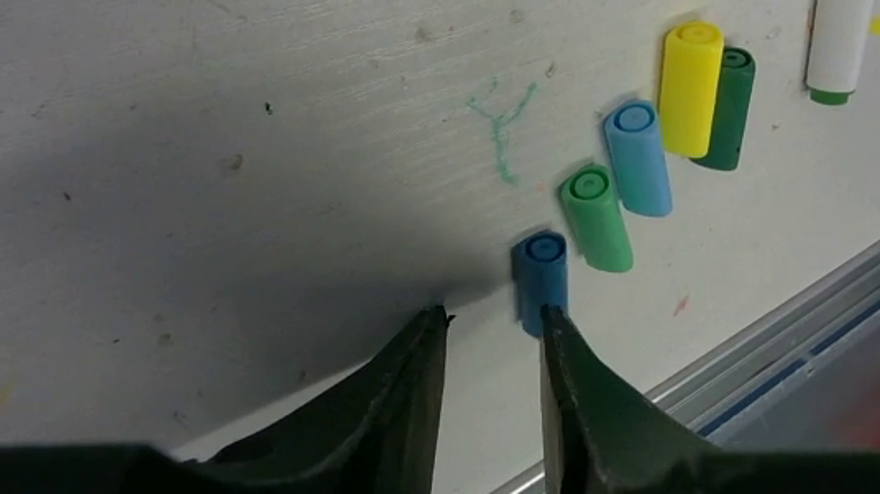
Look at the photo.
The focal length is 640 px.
> open gripper how much for the adjacent dark-blue cap?
1.3 cm
